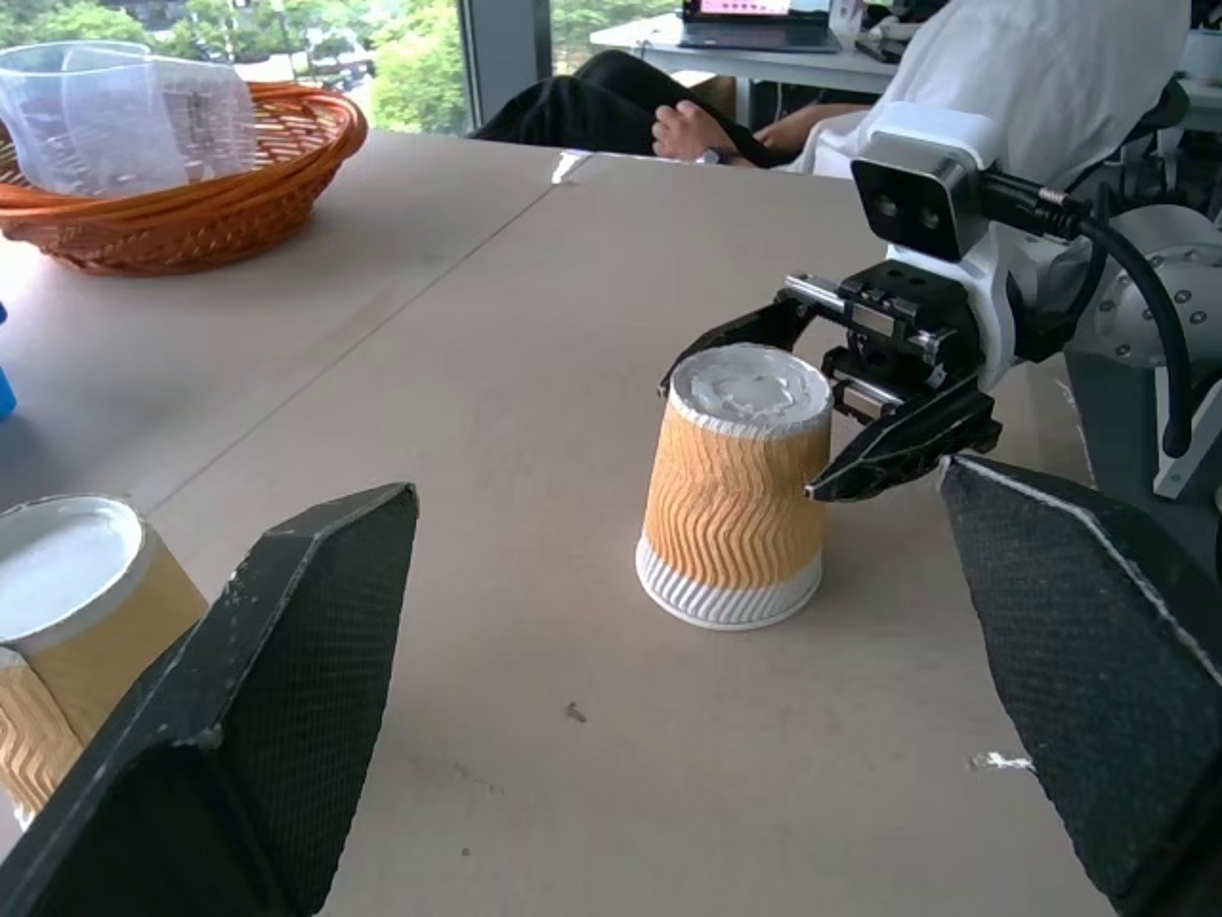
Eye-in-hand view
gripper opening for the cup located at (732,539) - 0.051 m.
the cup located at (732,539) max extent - 0.101 m.
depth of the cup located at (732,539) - 0.252 m.
